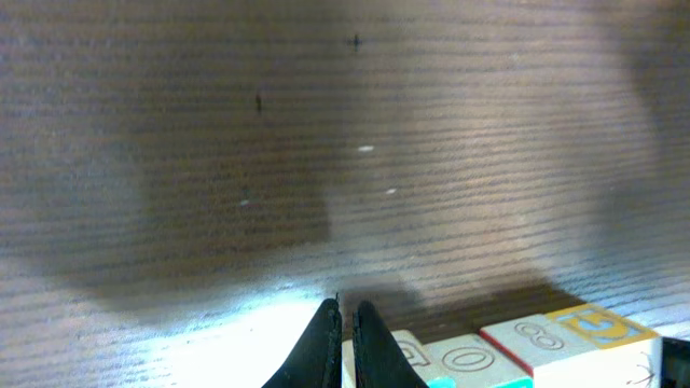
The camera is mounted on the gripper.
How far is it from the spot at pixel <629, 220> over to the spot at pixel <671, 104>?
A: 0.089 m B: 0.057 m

B

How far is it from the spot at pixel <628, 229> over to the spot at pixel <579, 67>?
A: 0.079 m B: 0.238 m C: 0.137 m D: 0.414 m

A

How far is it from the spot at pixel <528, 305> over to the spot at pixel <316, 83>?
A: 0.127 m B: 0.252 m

A

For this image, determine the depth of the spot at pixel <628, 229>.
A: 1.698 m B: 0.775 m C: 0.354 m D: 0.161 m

D

